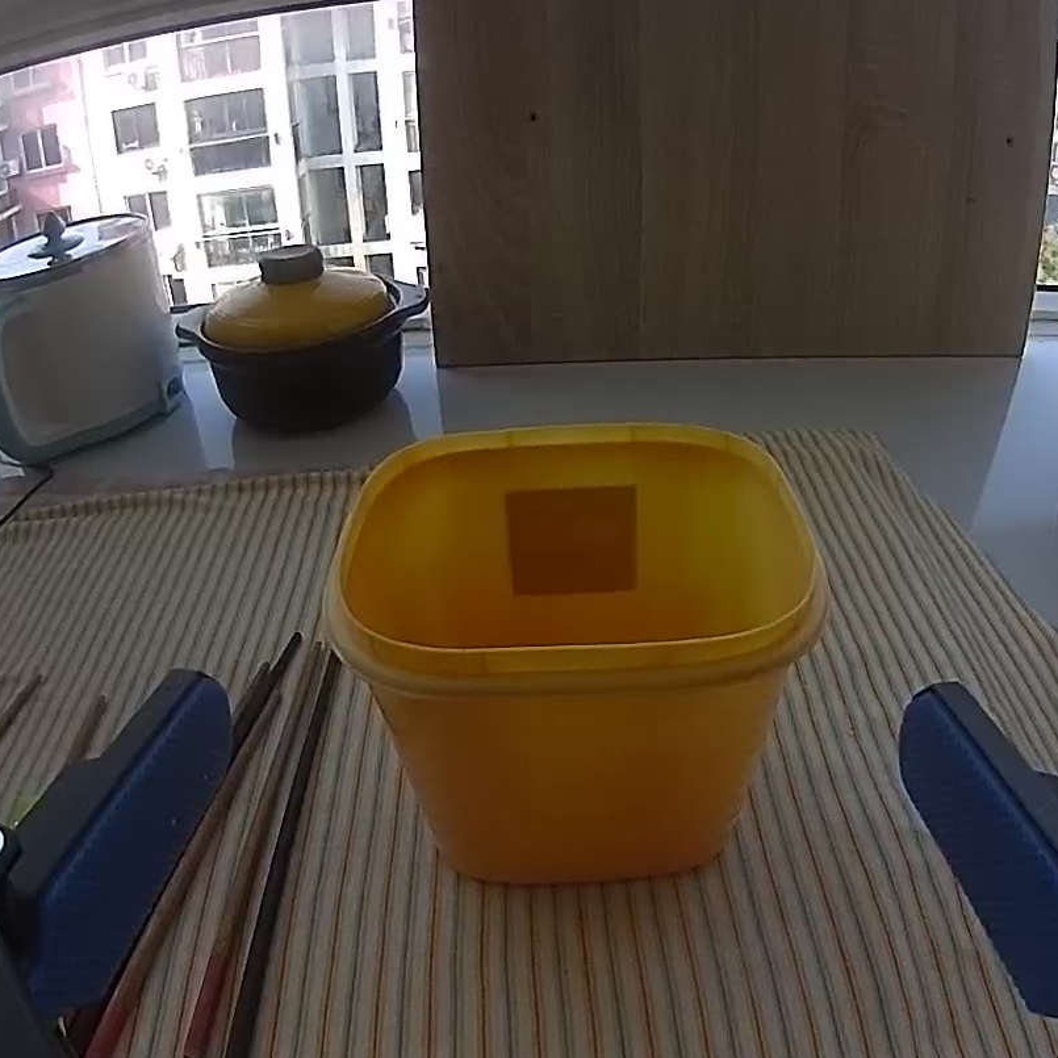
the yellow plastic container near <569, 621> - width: 123 mm.
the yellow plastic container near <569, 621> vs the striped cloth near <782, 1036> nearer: The striped cloth.
